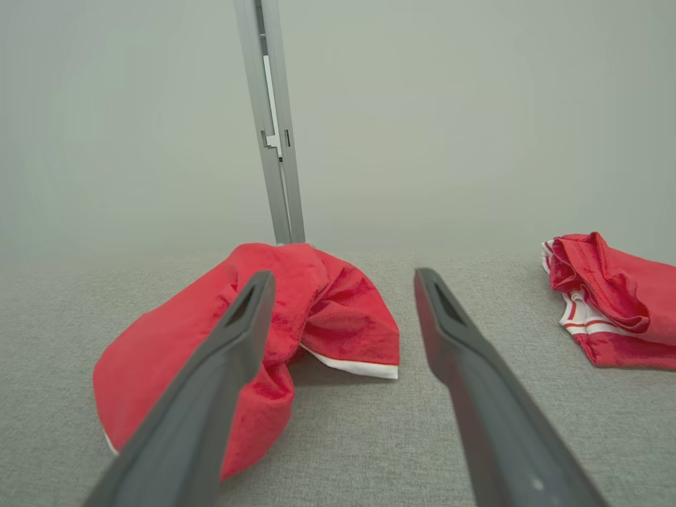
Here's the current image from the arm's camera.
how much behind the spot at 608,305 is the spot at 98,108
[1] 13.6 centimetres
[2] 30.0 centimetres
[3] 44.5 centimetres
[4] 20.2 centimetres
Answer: [3]
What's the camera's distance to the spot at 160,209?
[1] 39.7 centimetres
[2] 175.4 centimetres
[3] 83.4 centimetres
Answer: [3]
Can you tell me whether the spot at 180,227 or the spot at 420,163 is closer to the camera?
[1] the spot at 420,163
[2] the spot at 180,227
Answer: [1]
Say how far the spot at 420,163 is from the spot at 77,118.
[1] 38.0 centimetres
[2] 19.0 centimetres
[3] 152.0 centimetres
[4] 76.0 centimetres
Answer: [4]
